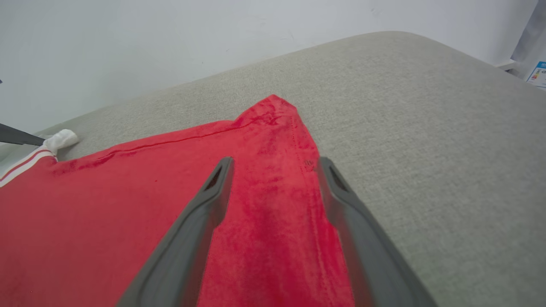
[request] Estimate how far from the lens the pale wall at 128,42 is. (in meters)
[reply] ~0.462 m
[request] What is the depth value of the hem at 298,140 in meters?
[reply] ~0.173 m
[request] Am I right that the surface at 474,198 is closer to the camera than the surface at 454,50, or not?
[reply] yes
[request] So how far away from us is the surface at 337,145 in this picture in meters?
[reply] ~0.168 m
[request] the camera and the surface at 396,111 more than 0.08 m apart?
[reply] yes
[request] Is distance camera to the surface at 381,41 smaller than 0.21 m?
[reply] no
[request] Distance, the pale wall at 128,42 to the hem at 298,140 in meters?
[reply] ~0.511 m
